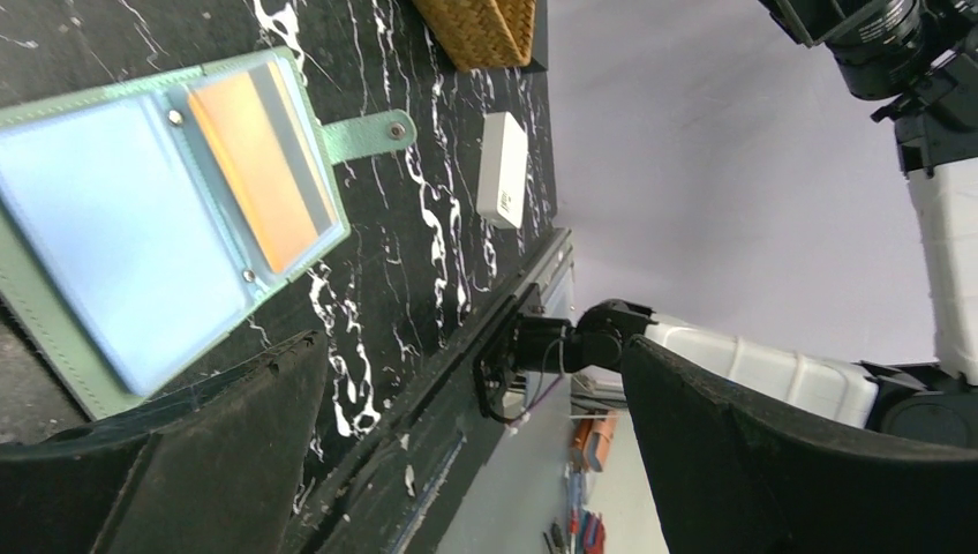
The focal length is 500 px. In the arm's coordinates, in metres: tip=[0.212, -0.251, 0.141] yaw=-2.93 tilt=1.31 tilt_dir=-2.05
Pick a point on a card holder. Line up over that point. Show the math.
Card holder: at (171, 204)
Spot straight below the gripper: (185, 320)
Gap right in the picture ≈ -0.005 m
Gap up in the picture ≈ 0.045 m
Picture right, in the arm's axes = (cos(yaw), sin(yaw)) = (cos(-2.93), sin(-2.93)) = (-0.978, -0.210)
Picture up, in the arm's axes = (-sin(yaw), cos(yaw)) = (0.210, -0.978)
Move = gap right * picture right + gap up * picture up = -0.005 * (-0.978, -0.210) + 0.045 * (0.210, -0.978) = (0.014, -0.043) m
Goal = tip + move = (0.212, -0.251) + (0.014, -0.043) = (0.226, -0.294) m
Length of the move = sqrt(0.014^2 + (-0.043)^2) = 0.045 m
Lined up already (within 0.02 m)? 0.045 >= 0.02, so no
